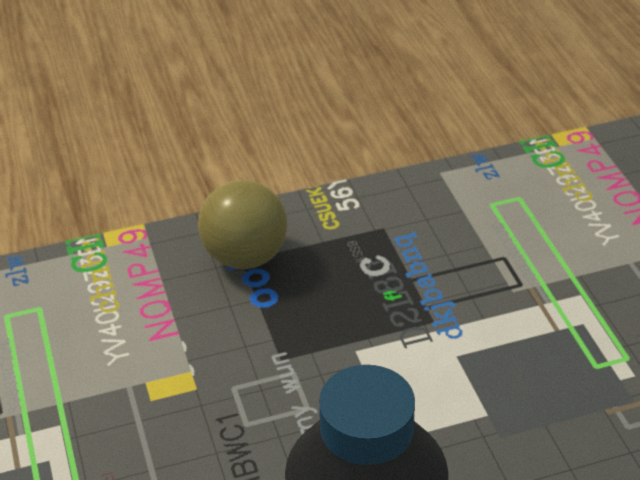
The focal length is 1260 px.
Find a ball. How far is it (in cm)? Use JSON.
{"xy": [242, 224], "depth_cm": 58.2}
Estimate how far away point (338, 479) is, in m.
0.40
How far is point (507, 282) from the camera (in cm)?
60.1
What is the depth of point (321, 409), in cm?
39.0
